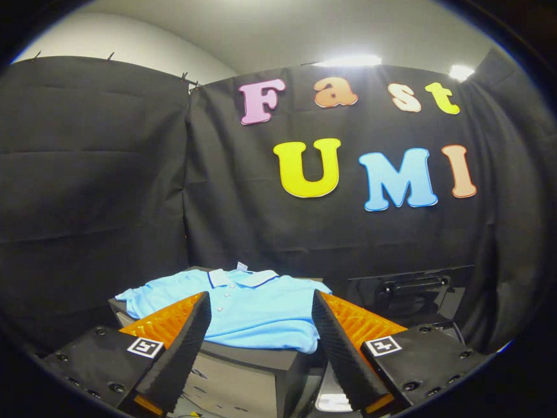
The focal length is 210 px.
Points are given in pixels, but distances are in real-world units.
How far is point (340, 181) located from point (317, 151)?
0.20 m

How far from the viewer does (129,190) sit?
2.357 feet

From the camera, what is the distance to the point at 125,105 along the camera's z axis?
676mm

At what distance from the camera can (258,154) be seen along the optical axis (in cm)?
101.3

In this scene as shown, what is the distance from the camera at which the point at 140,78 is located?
721mm

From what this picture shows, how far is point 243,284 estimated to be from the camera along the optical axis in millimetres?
372

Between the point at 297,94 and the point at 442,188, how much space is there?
92.9 cm

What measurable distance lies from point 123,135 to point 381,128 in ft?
3.96

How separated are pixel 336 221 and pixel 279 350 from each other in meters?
0.80

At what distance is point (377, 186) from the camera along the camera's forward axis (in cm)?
89.2

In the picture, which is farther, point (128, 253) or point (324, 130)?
point (324, 130)

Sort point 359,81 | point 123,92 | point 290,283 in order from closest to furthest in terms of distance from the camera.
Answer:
point 290,283, point 123,92, point 359,81

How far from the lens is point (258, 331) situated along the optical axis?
0.766ft

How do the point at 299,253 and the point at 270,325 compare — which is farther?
the point at 299,253

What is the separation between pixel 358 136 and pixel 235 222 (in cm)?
76.8

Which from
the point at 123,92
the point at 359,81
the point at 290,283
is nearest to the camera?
the point at 290,283

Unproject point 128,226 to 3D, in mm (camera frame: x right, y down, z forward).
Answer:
(-610, 81, 697)

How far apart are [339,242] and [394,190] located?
38.0 cm

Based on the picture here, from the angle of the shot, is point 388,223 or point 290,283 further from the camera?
point 388,223

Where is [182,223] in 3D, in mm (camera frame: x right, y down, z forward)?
(-461, 79, 941)

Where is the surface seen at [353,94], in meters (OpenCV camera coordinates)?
(0.413, -0.698, 0.917)

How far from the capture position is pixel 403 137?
0.85 m

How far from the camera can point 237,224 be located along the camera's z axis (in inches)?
39.21
